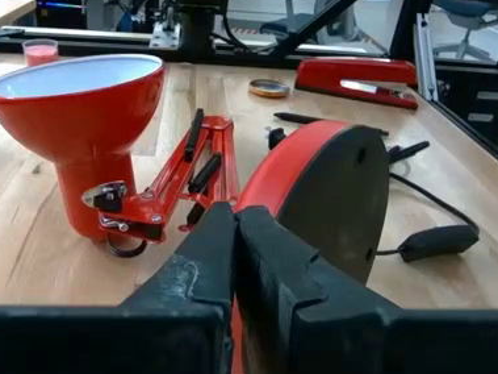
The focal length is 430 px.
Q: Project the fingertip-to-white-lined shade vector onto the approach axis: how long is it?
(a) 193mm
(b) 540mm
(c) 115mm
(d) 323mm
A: (a) 193mm
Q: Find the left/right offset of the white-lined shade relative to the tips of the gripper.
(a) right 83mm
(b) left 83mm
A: (b) left 83mm
